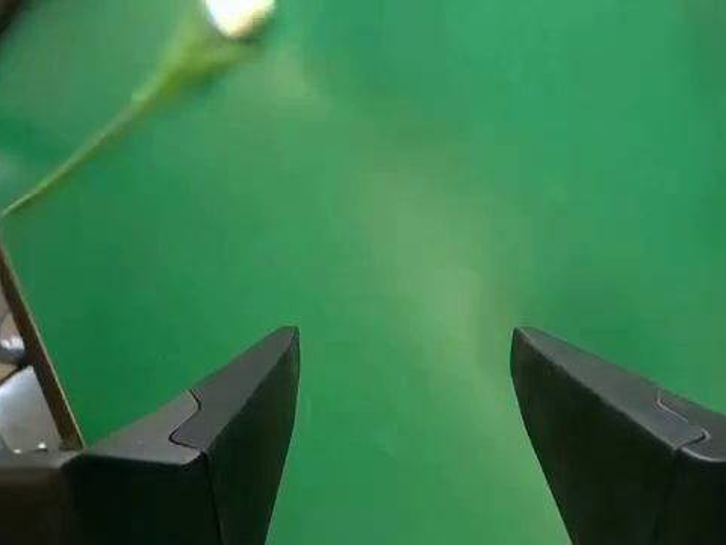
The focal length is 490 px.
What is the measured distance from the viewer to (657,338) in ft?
0.822

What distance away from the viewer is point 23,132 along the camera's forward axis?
490mm

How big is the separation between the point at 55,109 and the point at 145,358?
0.266 meters

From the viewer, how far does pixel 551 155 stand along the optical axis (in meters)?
0.278

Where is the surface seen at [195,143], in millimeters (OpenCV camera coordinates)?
(-133, -103, 392)

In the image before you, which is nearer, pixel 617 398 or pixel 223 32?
pixel 617 398

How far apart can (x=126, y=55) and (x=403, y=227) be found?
313mm

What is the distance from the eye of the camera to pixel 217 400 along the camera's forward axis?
71mm

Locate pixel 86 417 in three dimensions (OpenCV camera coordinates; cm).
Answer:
(-23.6, 12.4, 42.2)

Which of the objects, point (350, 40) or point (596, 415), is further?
point (350, 40)

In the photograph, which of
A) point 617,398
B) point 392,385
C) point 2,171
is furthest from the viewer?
point 2,171

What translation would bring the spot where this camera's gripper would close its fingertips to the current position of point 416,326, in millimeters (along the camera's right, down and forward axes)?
(21, 16, 196)

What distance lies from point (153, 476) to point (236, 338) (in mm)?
323

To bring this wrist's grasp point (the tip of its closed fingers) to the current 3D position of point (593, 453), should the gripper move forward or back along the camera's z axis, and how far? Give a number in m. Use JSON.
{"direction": "back", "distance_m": 0.034}

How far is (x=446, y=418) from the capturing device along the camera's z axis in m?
0.293

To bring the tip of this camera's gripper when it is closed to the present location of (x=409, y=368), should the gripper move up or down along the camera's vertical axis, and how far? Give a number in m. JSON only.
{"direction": "down", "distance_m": 0.042}

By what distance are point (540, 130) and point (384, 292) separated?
0.134 meters

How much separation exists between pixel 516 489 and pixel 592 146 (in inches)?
7.76

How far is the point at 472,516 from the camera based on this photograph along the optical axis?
11.17 inches

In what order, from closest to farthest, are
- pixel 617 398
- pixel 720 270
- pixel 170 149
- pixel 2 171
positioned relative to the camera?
pixel 617 398 → pixel 720 270 → pixel 170 149 → pixel 2 171

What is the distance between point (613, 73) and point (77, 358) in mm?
462

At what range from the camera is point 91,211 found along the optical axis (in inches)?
17.25

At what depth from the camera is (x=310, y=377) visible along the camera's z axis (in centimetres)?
33.4

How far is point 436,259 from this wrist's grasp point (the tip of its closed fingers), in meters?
0.198

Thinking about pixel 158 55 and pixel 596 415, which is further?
pixel 158 55

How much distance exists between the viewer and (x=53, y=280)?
0.454 meters

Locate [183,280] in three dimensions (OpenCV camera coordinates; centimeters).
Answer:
(-14.0, 0.6, 38.7)
